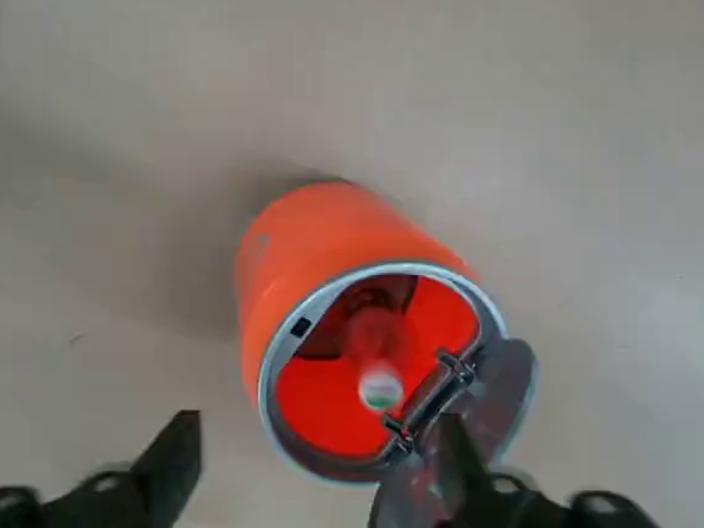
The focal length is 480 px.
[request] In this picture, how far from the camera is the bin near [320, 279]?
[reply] ~262mm
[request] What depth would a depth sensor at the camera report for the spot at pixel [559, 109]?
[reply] ~484mm
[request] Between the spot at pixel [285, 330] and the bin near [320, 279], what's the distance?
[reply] ~34mm
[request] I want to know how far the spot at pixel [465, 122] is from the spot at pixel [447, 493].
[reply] ~402mm
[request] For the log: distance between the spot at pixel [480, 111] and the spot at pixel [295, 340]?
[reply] ~316mm
